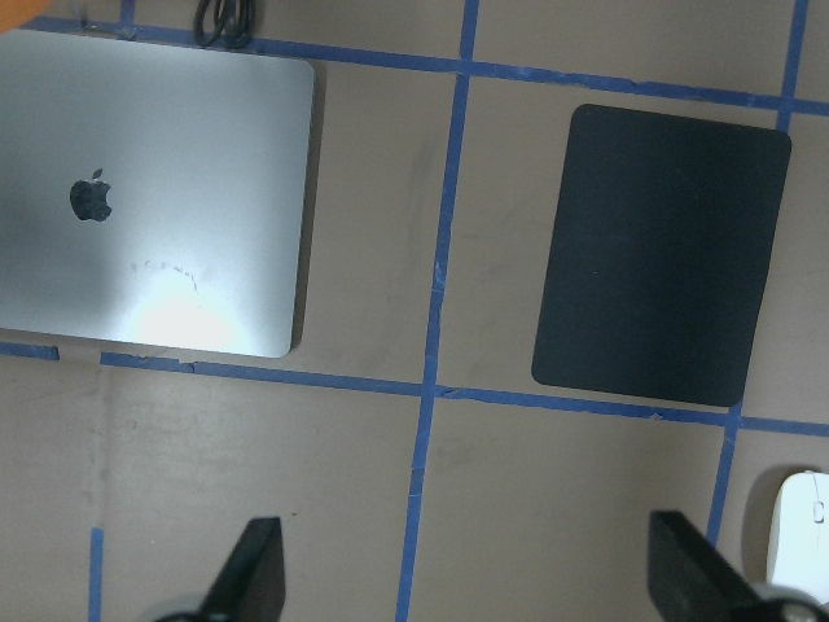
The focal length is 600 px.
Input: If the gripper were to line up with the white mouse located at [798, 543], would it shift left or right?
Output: right
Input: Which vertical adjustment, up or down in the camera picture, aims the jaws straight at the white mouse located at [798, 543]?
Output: down
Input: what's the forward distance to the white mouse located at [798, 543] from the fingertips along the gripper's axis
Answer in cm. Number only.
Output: 29.5
